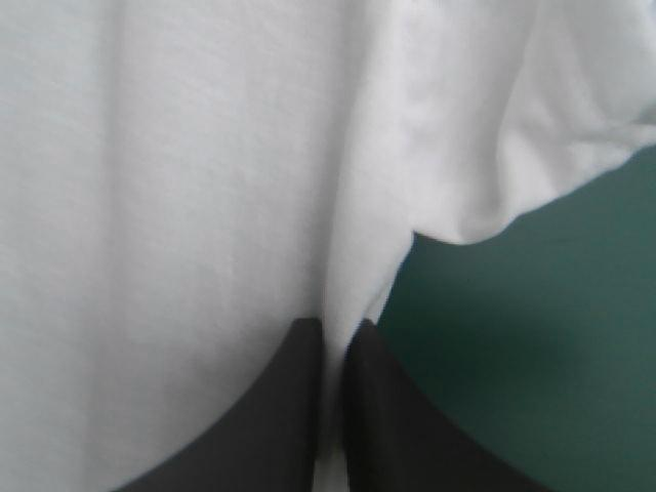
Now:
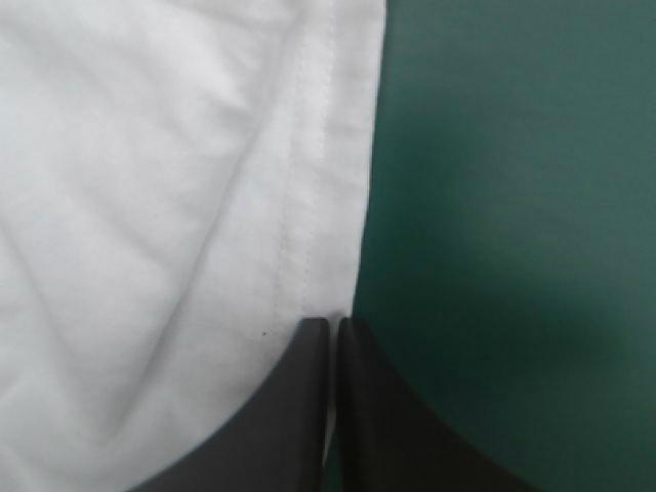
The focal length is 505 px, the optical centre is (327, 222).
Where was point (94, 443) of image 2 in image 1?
out of view
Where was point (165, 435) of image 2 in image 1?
out of view
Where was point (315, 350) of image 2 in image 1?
on the gripper
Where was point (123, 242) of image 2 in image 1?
out of view
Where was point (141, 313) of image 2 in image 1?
out of view
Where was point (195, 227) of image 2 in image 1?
out of view
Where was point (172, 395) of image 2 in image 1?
out of view
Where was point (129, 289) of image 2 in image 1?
out of view
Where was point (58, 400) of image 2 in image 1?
out of view
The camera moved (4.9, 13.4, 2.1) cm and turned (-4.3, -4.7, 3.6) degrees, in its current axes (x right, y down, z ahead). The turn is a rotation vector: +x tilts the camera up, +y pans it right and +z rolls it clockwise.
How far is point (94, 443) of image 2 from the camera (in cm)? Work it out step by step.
Same point in image 1: out of view, so can't triangulate
Depth by eye ≈ 13.5 cm
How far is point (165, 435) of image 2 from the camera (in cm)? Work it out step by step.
Same point in image 1: out of view, so can't triangulate
Depth by eye ≈ 13.2 cm
